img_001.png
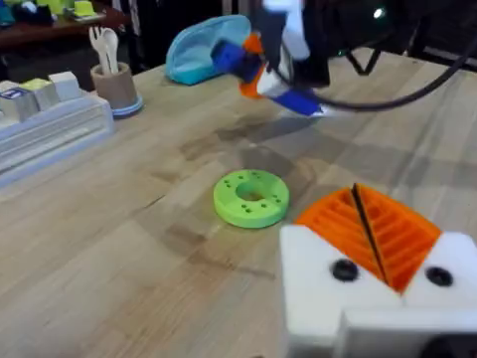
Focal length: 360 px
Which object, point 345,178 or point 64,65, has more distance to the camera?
point 64,65
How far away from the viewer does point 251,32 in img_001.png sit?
761 mm
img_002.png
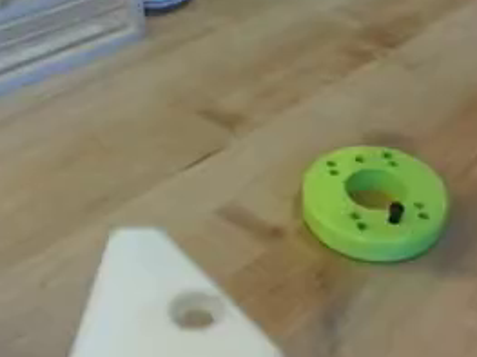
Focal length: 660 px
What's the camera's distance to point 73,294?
368 mm
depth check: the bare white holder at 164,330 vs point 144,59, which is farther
point 144,59
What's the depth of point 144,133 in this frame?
478 mm
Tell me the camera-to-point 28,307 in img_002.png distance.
362 mm
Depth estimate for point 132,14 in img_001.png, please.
2570 mm
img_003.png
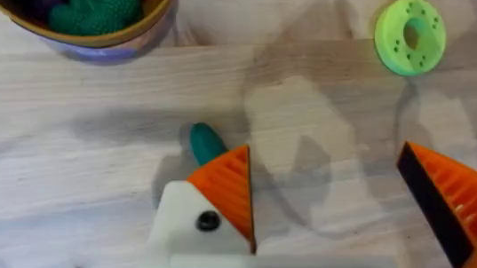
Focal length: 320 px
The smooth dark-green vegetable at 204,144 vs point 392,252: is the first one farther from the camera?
nope
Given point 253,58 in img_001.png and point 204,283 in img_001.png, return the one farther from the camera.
point 253,58 in img_001.png
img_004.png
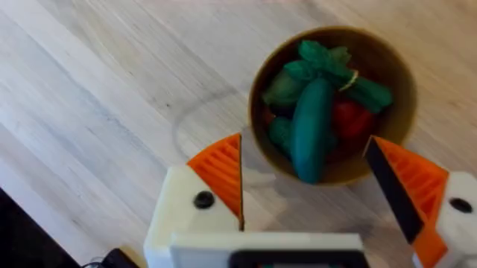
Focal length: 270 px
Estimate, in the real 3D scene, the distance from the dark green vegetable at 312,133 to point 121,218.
315 mm
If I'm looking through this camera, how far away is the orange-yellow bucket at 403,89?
235 mm
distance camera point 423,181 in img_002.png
404 mm
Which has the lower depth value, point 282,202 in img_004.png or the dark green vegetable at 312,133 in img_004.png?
the dark green vegetable at 312,133 in img_004.png
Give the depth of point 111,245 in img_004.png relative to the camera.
404 mm
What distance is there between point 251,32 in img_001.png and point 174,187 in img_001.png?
453 mm
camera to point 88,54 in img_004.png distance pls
378 mm
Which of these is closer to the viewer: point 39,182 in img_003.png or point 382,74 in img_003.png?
point 39,182 in img_003.png
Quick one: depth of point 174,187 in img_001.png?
457 mm
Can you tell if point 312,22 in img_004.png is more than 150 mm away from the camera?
yep
